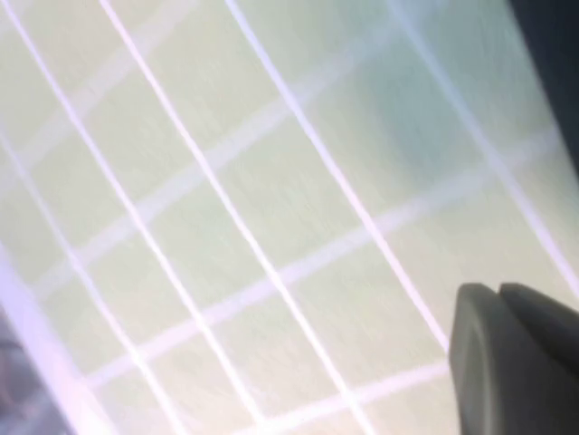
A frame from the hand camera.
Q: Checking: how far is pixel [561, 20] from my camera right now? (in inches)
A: 5.7 in.
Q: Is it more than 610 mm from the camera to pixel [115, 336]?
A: No.
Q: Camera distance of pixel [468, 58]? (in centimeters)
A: 15.9 cm.
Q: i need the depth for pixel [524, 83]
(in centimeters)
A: 15.3 cm.
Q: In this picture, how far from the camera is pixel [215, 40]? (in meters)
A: 0.193 m.
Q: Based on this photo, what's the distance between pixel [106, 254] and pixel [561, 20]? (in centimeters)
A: 19.5 cm.
